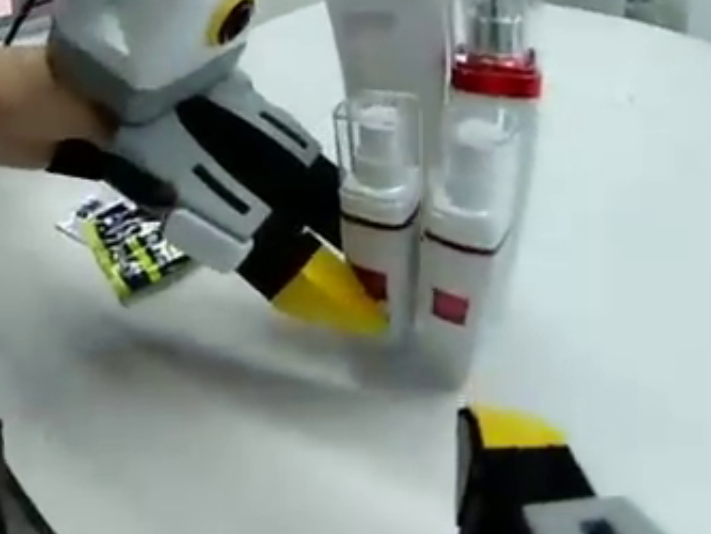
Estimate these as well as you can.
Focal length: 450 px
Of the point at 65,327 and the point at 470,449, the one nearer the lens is the point at 470,449.
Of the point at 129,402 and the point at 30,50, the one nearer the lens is the point at 30,50.
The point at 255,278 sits 172 millimeters from the camera.
